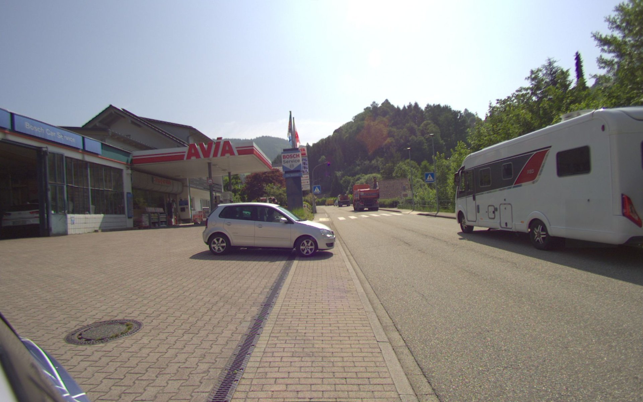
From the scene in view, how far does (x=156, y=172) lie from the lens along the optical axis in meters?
23.8

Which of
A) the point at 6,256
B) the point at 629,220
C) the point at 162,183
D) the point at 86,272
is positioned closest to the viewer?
the point at 629,220

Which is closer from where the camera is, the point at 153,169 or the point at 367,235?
the point at 367,235

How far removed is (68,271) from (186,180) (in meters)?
23.3

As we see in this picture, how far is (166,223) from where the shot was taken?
25707 millimetres

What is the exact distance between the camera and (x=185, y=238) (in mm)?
13419

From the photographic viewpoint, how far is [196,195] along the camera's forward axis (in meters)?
34.4

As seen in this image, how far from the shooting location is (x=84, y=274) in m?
6.60

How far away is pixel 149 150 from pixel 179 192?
4126mm

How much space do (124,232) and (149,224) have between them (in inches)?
270

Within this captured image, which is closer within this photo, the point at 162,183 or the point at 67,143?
the point at 67,143

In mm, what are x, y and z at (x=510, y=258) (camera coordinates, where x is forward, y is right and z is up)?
(6935, 4018, -1174)

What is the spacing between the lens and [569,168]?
676 centimetres

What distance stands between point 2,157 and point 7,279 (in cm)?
1451

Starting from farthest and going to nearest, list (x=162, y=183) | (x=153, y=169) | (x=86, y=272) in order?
(x=162, y=183)
(x=153, y=169)
(x=86, y=272)

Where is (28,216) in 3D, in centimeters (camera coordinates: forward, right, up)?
(1522, -1311, -75)

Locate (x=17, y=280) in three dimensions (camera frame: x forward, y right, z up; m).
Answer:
(6.00, -5.38, -1.41)

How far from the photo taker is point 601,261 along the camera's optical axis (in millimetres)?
6069

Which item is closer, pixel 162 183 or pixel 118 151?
pixel 118 151

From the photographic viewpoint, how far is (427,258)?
803cm

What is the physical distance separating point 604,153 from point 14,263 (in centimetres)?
1232

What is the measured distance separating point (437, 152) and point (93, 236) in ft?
88.9

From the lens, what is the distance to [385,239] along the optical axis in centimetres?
1263
